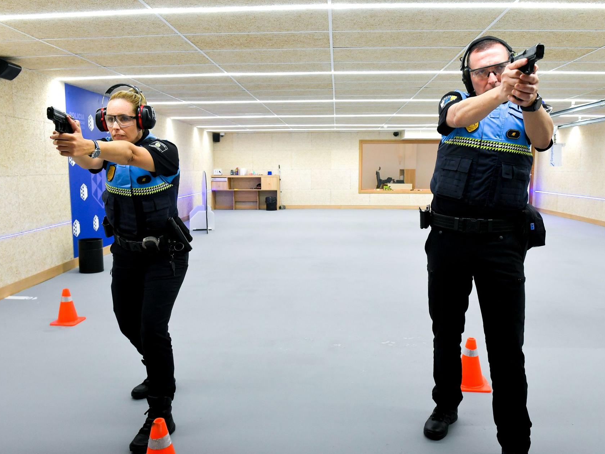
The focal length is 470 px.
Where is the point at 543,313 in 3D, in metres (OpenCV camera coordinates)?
(2.16, 0.77, 4.19)

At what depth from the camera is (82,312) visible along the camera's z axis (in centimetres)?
420

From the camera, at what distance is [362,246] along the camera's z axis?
786cm

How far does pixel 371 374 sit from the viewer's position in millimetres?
2908

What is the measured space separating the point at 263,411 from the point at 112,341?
158cm

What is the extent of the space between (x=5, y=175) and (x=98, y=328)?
228 centimetres

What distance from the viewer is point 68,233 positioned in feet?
20.2

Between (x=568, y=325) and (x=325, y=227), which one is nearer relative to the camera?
(x=568, y=325)

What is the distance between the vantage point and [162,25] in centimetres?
381

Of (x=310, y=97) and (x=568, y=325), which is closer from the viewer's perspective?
(x=568, y=325)

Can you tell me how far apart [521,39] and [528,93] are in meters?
3.40

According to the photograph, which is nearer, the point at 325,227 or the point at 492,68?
the point at 492,68

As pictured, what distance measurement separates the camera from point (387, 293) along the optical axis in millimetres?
4862

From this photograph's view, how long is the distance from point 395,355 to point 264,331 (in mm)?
1068

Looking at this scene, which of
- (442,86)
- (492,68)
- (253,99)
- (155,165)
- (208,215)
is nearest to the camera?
(492,68)

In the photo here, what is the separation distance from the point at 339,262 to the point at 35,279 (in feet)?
12.2

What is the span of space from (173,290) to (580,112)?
9.50m

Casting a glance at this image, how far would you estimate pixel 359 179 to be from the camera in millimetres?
15456

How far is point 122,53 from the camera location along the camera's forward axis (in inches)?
185

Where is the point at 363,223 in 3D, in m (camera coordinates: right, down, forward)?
(1.47, -0.09, 11.28)

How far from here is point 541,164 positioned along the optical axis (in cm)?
1416

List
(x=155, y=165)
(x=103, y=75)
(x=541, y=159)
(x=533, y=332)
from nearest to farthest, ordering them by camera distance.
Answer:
(x=155, y=165) < (x=533, y=332) < (x=103, y=75) < (x=541, y=159)

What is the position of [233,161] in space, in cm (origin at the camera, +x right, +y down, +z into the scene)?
(-229, -217, 1570)
